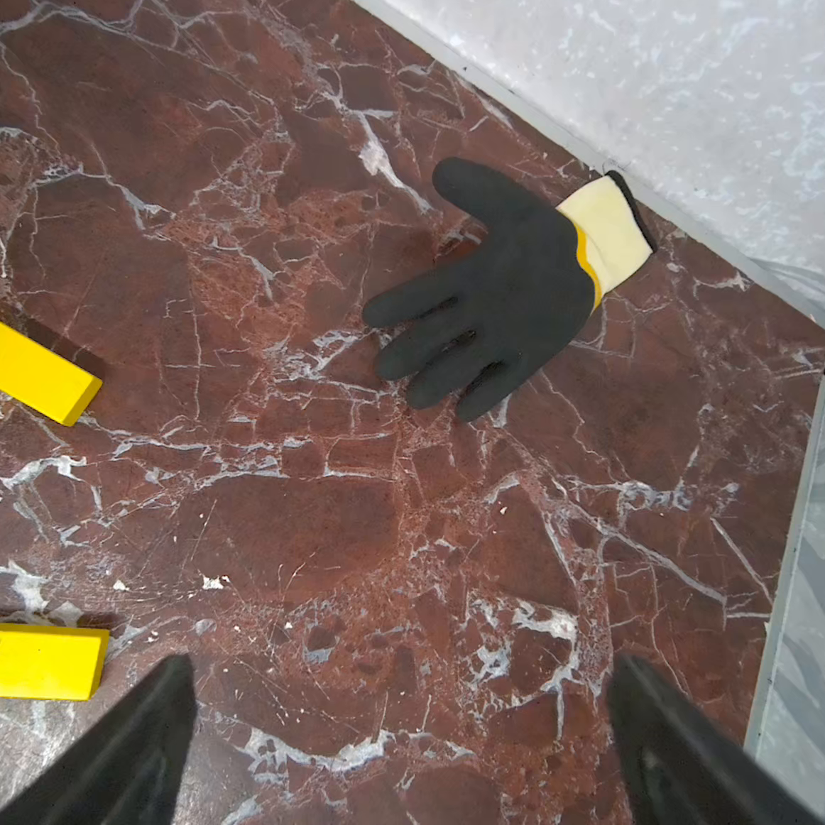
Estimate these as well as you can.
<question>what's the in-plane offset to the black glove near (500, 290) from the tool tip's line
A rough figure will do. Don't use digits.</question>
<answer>right by seven centimetres, up by zero centimetres</answer>
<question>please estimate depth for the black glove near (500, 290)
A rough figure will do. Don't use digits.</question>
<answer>thirty-four centimetres</answer>
